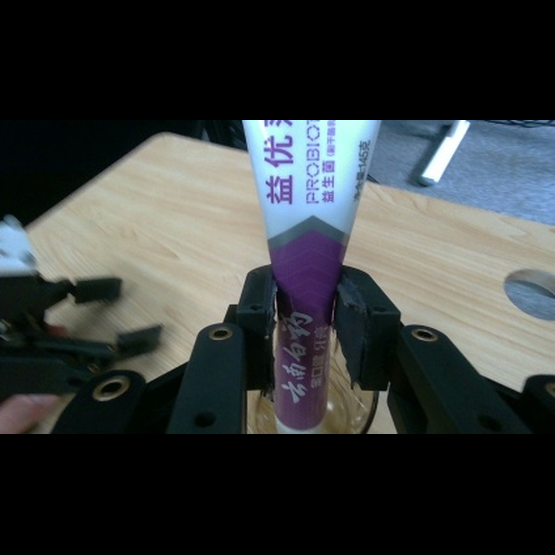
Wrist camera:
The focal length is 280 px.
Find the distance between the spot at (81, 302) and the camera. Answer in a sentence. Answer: The camera is 26.0 centimetres from the spot at (81, 302).
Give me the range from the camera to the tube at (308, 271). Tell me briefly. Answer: 8.7 centimetres, roughly.
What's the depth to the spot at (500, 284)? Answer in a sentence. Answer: The depth is 24.1 centimetres.
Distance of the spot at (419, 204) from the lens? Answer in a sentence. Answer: That's 30.7 centimetres.
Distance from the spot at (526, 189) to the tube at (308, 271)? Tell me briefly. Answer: Close to 143.3 centimetres.
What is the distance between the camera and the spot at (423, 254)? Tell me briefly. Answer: 27.0 centimetres or so.
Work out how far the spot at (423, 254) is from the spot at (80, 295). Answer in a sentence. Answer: I get 32.1 centimetres.
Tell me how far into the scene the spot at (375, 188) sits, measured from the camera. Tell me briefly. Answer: 33.2 centimetres or so.
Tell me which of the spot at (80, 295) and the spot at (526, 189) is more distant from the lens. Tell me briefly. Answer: the spot at (526, 189)
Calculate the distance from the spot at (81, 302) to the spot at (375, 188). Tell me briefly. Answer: roughly 32.9 centimetres
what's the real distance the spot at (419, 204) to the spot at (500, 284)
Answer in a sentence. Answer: It's about 11.4 centimetres.
